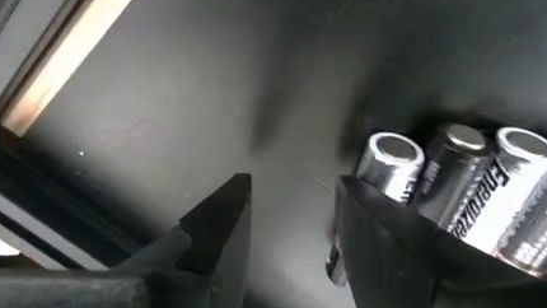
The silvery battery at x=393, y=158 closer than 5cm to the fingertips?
yes
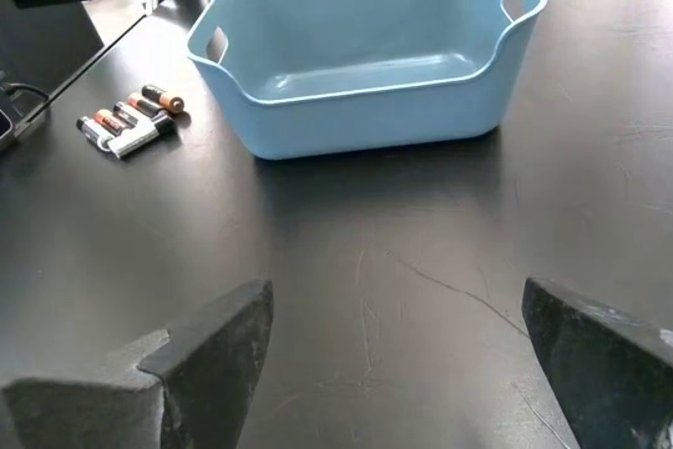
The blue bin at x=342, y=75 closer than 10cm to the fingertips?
no
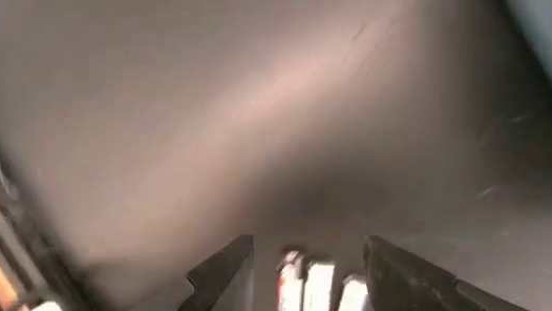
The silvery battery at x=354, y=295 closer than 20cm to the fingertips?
yes
